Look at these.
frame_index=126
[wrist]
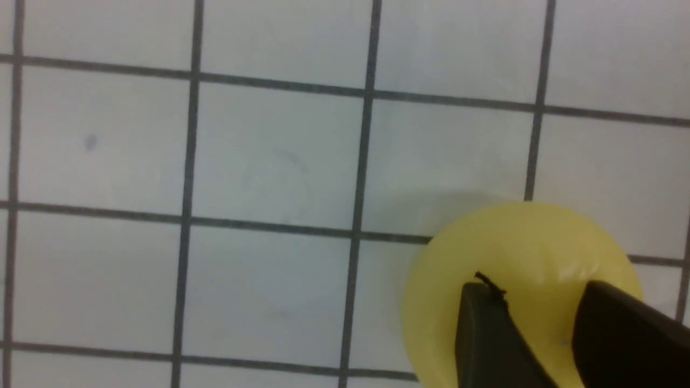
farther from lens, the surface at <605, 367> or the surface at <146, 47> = the surface at <146, 47>
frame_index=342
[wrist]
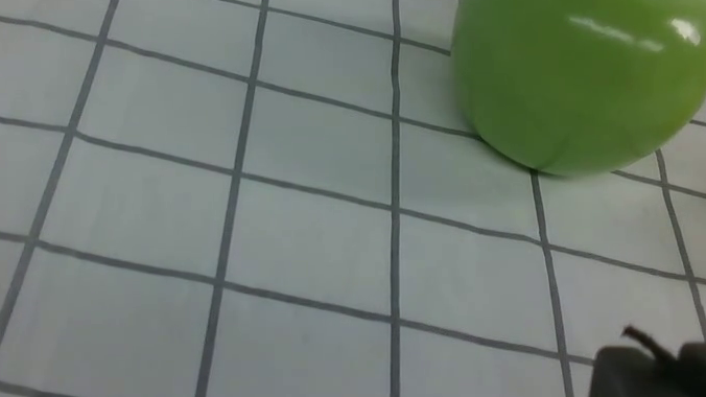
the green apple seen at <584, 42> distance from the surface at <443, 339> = 0.09 m
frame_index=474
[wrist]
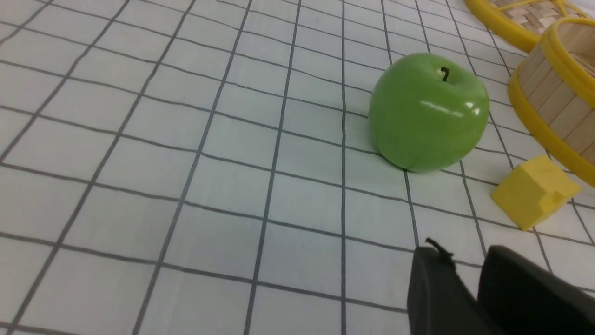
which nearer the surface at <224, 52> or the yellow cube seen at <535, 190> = the yellow cube seen at <535, 190>
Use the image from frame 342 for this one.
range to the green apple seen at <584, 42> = 0.27 m
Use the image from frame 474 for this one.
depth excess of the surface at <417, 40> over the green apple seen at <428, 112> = 0.19 m
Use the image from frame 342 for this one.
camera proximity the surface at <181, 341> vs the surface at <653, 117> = the surface at <181, 341>
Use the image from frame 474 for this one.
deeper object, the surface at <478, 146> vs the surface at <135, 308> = the surface at <478, 146>
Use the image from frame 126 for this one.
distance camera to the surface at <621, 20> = 0.14 m
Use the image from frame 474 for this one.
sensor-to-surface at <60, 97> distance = 0.27 m
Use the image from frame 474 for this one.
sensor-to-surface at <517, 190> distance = 0.30 m
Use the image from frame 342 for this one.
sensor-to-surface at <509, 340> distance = 0.26 m
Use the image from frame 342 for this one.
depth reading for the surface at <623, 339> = 0.28 m
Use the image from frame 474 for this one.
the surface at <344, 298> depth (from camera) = 0.23 m
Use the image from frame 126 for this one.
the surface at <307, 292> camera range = 0.14 m
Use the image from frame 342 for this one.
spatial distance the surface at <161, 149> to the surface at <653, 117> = 0.14 m
